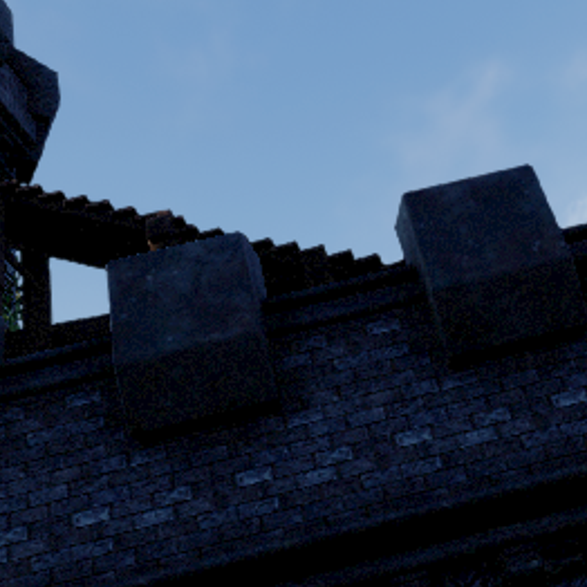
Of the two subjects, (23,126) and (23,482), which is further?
(23,126)

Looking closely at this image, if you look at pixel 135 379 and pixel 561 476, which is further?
pixel 135 379

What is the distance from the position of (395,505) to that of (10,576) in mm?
3434

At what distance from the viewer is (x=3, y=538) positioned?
661 centimetres

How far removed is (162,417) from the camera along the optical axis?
6632 millimetres

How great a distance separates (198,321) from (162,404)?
2.72 ft

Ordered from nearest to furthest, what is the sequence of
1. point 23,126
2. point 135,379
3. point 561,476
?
point 561,476, point 135,379, point 23,126

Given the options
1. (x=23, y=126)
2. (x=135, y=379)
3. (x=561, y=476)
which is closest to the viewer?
(x=561, y=476)

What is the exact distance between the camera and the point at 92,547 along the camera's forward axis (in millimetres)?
6417

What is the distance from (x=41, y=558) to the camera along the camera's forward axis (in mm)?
6449

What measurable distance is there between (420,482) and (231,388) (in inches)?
75.3

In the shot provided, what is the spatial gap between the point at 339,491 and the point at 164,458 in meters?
1.68

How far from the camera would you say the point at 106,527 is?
21.3 feet

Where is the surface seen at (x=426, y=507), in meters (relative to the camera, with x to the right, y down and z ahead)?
(1.18, 1.89, 5.99)

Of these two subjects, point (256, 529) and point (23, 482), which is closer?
point (256, 529)

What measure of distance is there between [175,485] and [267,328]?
1.73 m

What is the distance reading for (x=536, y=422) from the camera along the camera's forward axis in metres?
6.27

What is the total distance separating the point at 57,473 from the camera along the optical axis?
686 cm

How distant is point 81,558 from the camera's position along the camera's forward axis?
6379 millimetres

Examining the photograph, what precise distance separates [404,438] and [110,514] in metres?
2.74

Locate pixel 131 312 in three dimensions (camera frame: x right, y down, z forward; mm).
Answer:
(-1484, 228, 7027)

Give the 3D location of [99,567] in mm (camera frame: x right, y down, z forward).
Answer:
(-1663, 2433, 6307)

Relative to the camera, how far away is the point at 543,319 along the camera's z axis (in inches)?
254
